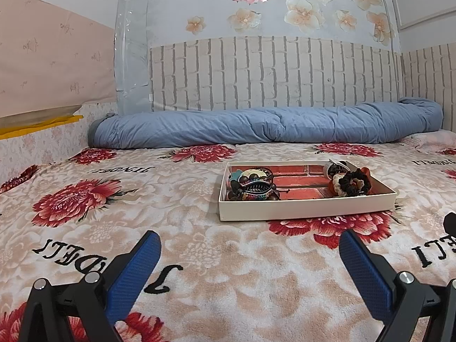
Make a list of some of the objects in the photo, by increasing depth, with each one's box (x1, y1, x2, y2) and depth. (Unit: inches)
- white shallow box: [219, 160, 397, 221]; 13.4 in
- black hair scrunchie: [338, 169, 371, 197]; 14.8 in

